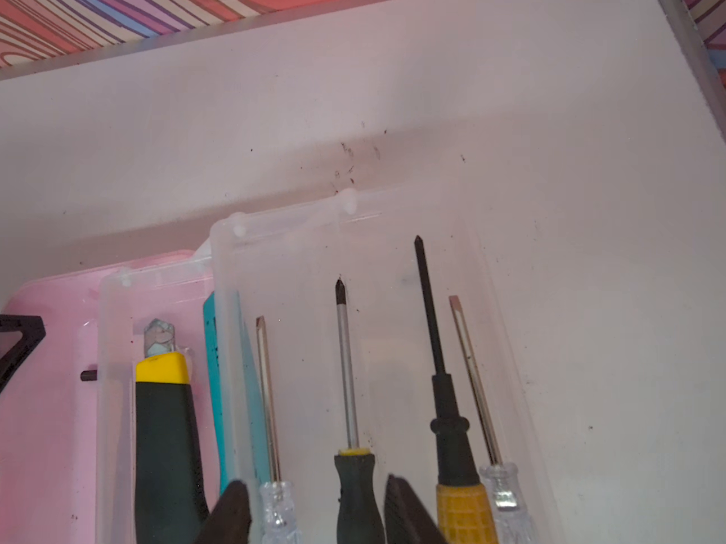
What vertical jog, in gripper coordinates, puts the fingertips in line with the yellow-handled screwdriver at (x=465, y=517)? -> Move 5.2cm down.
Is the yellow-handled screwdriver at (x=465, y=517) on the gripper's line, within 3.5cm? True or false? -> false
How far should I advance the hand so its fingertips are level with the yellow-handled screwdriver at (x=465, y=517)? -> 3.0cm in the pointing direction.
